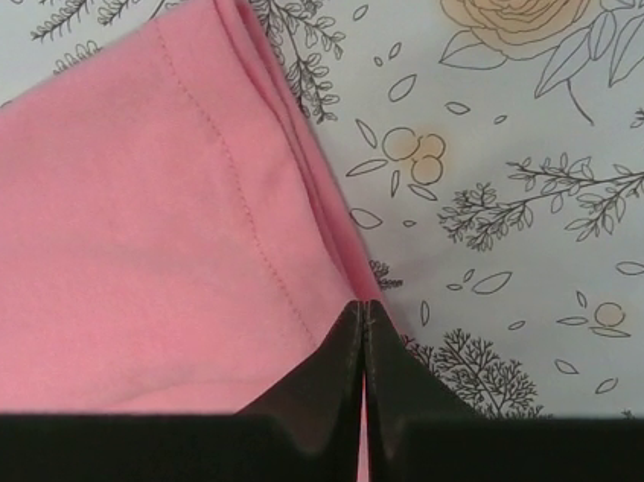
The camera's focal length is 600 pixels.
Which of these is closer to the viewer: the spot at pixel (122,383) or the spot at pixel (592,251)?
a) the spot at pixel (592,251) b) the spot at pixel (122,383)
a
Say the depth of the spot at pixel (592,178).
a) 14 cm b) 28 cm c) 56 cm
a
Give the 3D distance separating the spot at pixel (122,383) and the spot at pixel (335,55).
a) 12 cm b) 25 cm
a
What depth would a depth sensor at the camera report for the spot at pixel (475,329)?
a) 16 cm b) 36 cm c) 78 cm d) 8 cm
a
